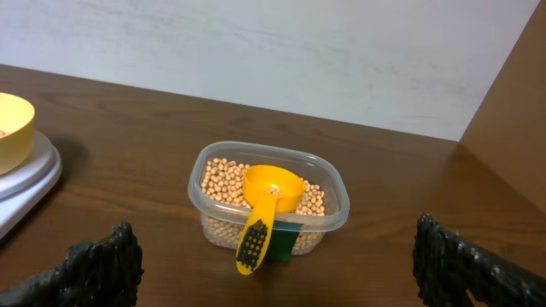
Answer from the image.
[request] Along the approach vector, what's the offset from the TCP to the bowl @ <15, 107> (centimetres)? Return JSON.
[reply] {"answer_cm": 20.8}
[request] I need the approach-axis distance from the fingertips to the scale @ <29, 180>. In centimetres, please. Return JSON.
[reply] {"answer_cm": 15.9}
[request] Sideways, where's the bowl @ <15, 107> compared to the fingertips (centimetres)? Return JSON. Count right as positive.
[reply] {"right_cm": -27.0}
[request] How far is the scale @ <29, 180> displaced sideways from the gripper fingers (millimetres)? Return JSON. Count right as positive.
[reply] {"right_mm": -237}
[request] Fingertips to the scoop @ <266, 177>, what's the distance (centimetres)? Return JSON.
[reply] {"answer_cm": 21.7}
